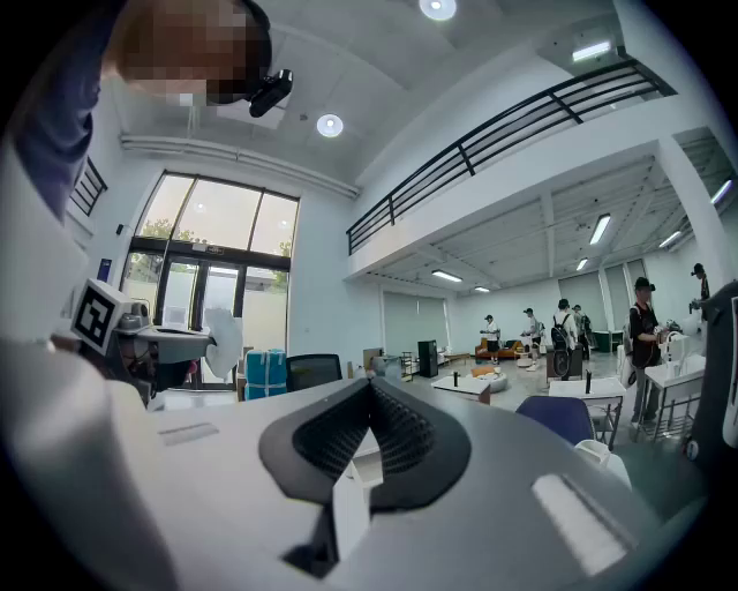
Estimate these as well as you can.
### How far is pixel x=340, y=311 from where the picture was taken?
about 12 feet

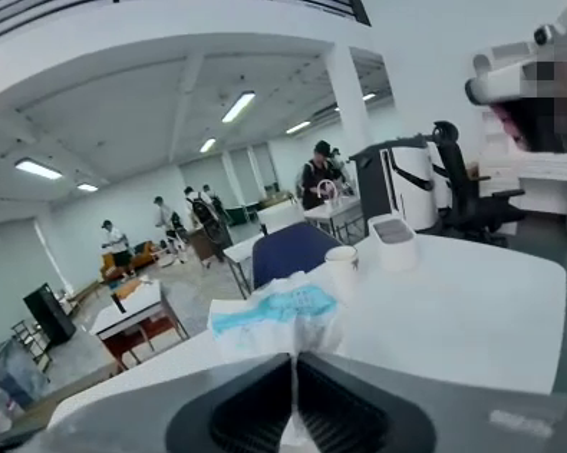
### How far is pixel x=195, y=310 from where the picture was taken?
about 8 feet

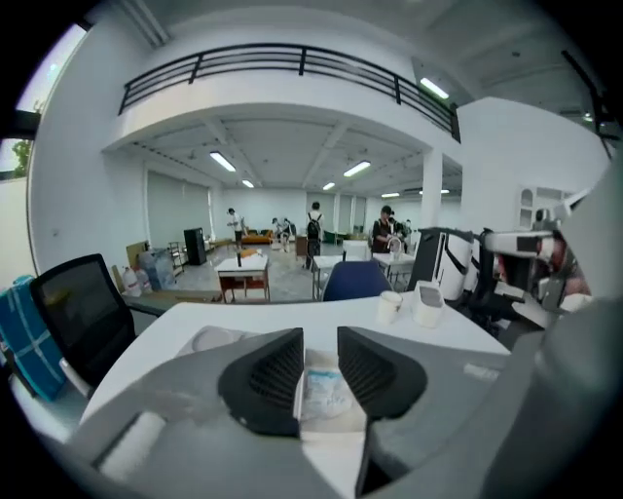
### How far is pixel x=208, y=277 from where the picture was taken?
about 9 feet

